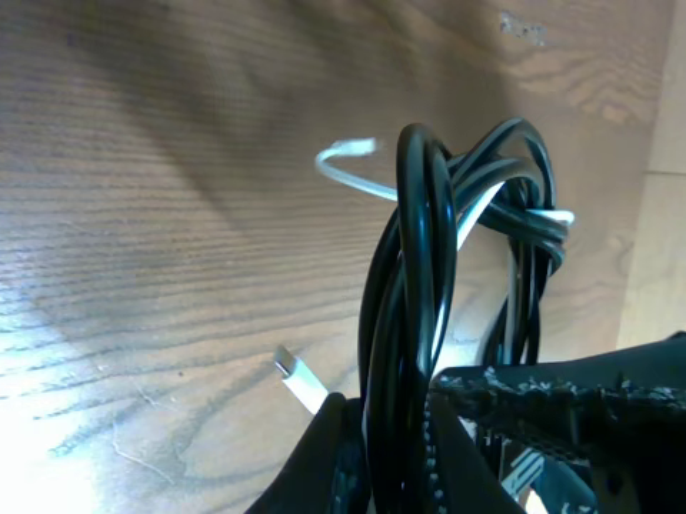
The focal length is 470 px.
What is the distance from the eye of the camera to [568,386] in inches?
4.40

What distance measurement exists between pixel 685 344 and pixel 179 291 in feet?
0.640

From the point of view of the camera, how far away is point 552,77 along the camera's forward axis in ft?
1.435

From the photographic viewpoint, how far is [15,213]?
6.76 inches

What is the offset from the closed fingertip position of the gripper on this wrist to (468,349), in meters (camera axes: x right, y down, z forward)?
(0.107, 0.051, 0.324)

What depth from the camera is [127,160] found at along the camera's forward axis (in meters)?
0.193

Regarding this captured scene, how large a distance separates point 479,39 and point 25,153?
30.2cm

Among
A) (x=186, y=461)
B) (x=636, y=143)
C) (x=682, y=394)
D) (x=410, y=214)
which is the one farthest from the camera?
(x=636, y=143)

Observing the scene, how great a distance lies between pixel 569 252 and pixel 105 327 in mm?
524

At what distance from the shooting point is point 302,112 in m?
0.245

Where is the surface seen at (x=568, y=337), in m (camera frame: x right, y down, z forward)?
(0.315, 0.113, 0.620)

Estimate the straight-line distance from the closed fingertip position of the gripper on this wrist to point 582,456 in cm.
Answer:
8.3

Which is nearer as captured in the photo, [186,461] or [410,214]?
[410,214]

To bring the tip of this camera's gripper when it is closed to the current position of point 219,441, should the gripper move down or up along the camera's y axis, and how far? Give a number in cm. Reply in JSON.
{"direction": "down", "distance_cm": 6.3}

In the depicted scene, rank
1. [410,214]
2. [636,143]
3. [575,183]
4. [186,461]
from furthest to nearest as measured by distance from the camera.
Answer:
[636,143] → [575,183] → [186,461] → [410,214]

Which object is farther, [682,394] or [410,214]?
[682,394]

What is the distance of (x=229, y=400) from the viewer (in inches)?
9.78

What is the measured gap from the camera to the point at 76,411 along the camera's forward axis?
0.650 ft

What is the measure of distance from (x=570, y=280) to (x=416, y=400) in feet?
1.887

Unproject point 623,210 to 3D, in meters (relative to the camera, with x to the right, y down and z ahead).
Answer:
(0.452, -0.075, 0.703)

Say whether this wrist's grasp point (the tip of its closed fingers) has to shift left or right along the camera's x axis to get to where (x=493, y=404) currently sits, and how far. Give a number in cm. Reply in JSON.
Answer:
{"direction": "right", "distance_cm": 3.2}

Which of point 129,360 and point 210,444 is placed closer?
point 129,360

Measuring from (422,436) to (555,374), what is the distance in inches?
2.12

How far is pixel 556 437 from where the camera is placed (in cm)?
13.3

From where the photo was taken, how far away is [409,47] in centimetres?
29.1

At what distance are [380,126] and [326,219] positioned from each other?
0.229ft

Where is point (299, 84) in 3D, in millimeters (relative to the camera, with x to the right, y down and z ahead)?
(-22, -88, 241)
